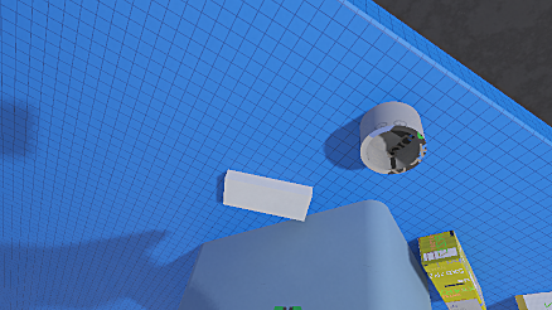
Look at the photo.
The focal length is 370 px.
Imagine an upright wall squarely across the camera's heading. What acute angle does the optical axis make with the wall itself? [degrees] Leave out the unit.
41
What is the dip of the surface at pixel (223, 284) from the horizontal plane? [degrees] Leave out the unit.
90
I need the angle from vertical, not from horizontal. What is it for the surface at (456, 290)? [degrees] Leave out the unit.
90
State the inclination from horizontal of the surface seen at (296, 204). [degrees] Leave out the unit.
0
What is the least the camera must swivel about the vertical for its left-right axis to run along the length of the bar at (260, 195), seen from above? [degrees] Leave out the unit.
8
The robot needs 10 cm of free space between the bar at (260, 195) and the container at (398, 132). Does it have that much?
No
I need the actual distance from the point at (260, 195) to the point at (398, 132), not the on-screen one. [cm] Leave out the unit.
10
